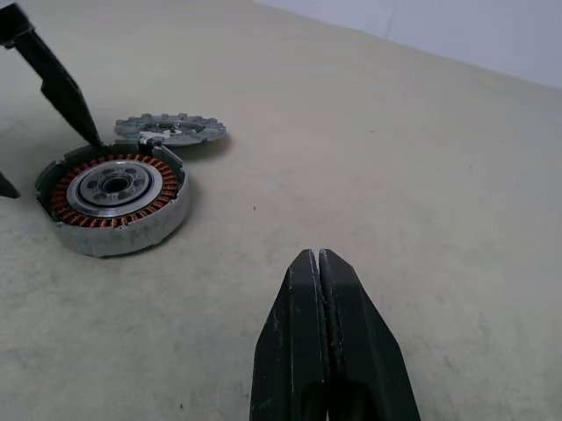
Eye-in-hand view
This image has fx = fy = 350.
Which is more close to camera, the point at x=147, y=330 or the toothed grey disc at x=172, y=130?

The point at x=147, y=330, I think.

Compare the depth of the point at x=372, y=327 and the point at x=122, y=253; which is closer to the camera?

The point at x=372, y=327 is in front.

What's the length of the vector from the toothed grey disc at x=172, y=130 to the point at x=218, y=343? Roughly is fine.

Estimated: 17 cm.

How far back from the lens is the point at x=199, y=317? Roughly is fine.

Looks like 17 cm.

